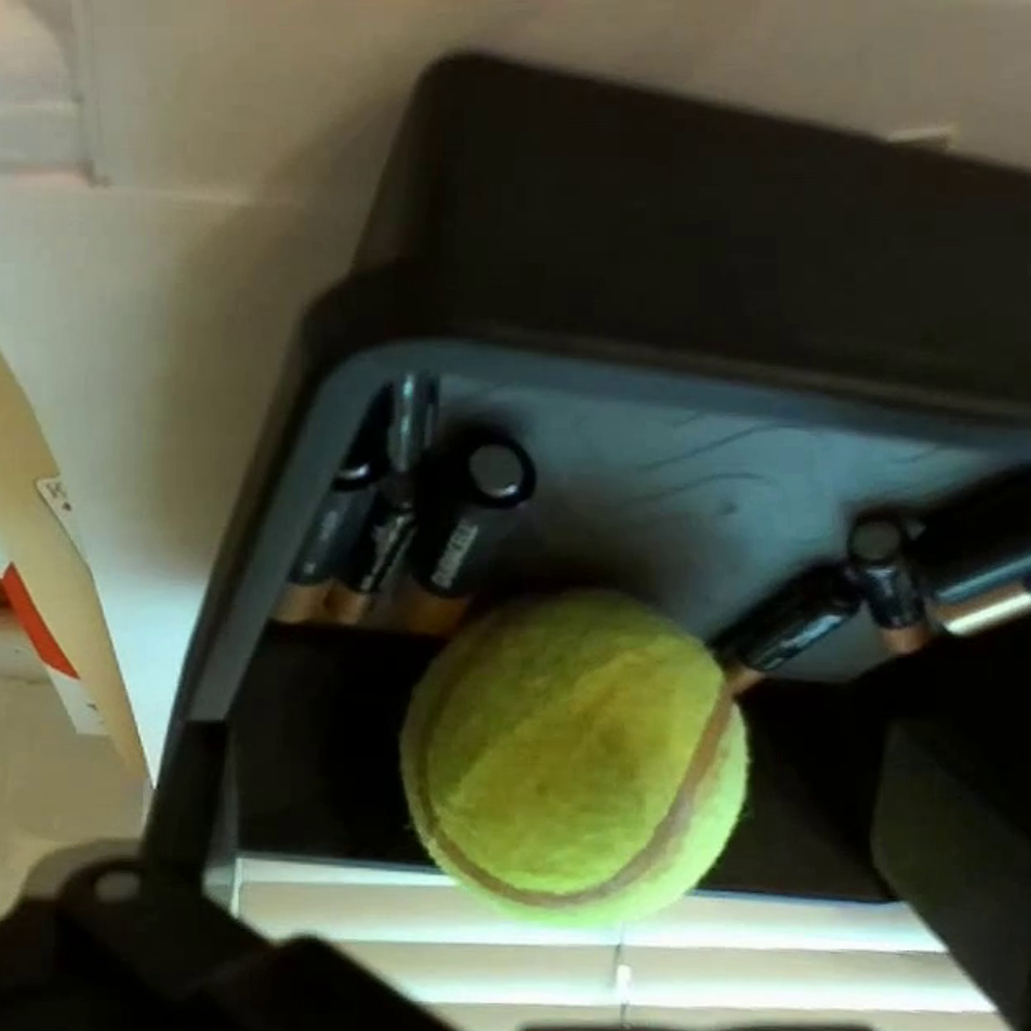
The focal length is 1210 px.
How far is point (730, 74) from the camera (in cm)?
13.2
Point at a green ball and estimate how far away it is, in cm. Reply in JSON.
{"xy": [576, 757], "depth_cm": 20.4}
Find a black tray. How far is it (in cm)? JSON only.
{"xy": [808, 278], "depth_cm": 11.4}
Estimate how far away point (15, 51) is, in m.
0.134
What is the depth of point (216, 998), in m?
0.092
